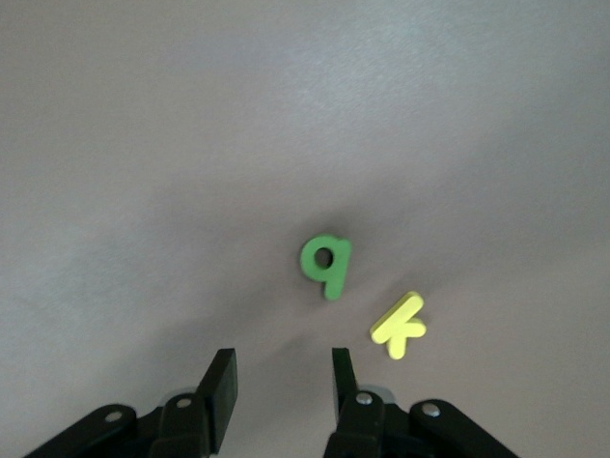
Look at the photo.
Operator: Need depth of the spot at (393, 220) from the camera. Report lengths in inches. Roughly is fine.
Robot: 8 inches
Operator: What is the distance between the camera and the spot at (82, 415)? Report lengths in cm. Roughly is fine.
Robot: 22 centimeters
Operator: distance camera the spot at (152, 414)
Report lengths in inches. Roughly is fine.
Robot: 5 inches
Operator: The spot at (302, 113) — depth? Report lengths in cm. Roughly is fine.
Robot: 19 centimeters
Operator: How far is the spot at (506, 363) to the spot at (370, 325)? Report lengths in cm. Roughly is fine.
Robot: 8 centimeters
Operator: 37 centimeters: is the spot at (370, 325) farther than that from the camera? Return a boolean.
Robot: False
